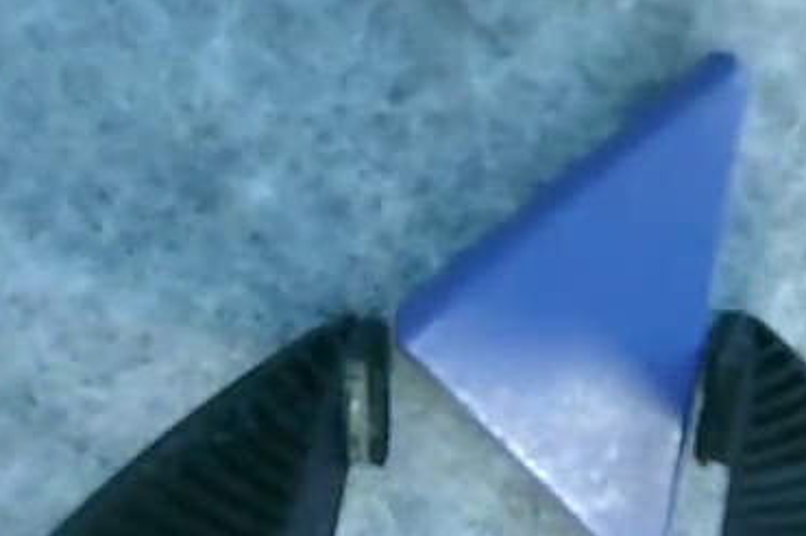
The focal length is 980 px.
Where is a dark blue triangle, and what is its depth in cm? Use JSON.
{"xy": [595, 286], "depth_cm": 10.5}
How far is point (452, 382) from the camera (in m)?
0.107
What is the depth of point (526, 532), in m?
0.126
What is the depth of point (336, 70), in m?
0.107
